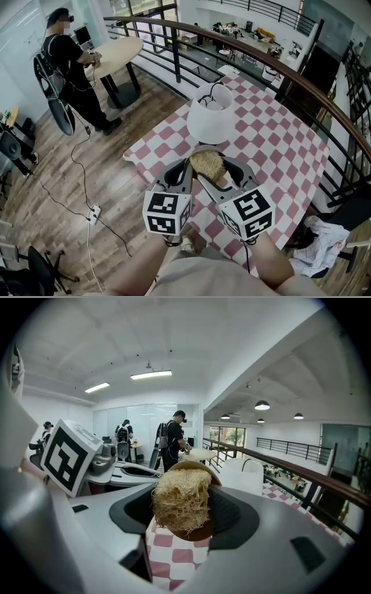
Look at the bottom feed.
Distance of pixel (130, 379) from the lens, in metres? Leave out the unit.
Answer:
2.883
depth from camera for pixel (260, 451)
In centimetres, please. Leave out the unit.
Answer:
591.5
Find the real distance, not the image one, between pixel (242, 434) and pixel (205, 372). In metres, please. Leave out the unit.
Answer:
6.048
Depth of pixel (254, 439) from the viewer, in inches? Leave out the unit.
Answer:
248.8
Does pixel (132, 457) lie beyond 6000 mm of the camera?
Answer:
no
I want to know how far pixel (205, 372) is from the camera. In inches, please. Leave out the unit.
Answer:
105.5
